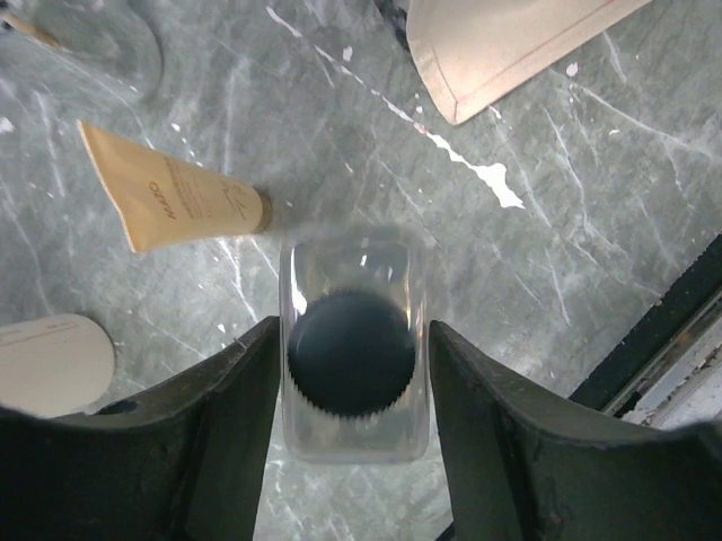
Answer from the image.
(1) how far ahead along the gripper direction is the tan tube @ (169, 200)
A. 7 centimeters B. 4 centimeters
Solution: A
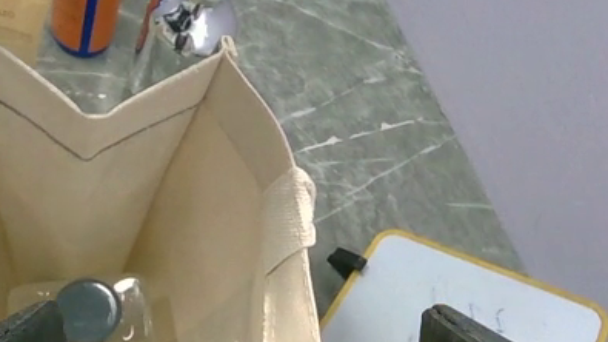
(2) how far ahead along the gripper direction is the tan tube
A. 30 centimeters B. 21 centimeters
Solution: A
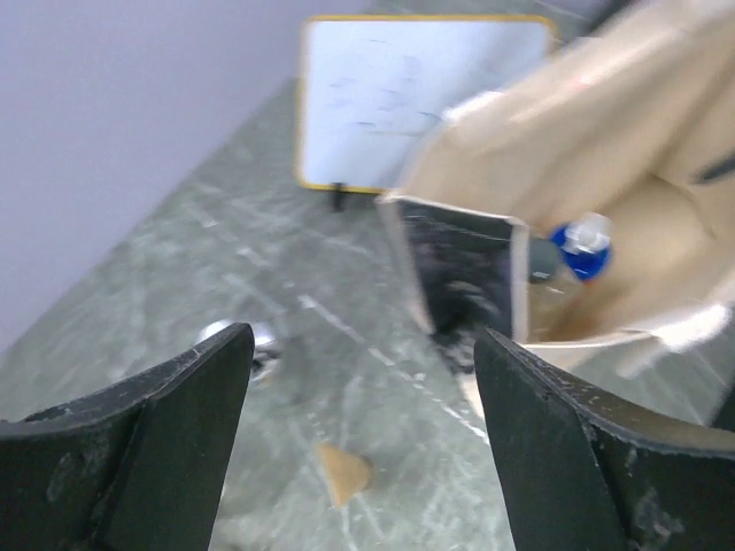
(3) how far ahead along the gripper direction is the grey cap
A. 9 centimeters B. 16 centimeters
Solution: B
